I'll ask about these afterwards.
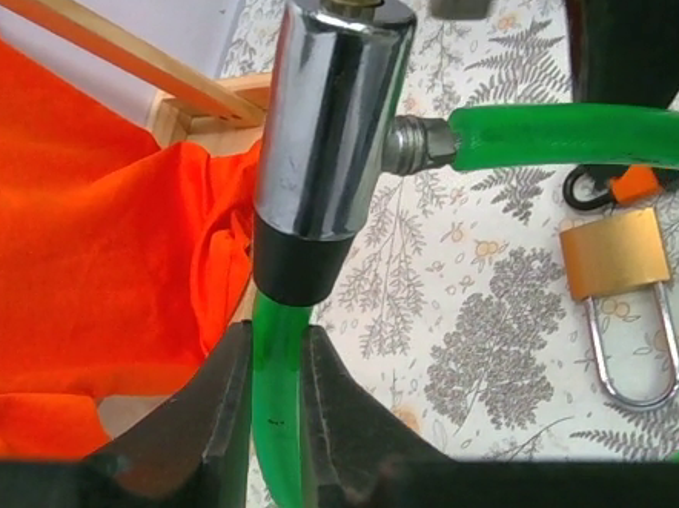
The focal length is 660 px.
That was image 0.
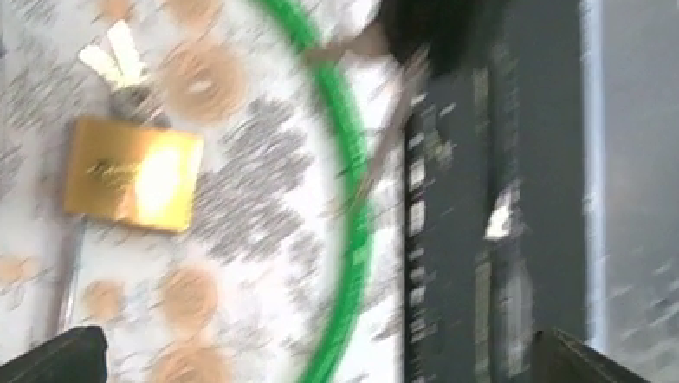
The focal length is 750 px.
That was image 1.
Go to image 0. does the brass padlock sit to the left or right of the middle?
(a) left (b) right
(b)
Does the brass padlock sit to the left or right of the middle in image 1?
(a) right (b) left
(b)
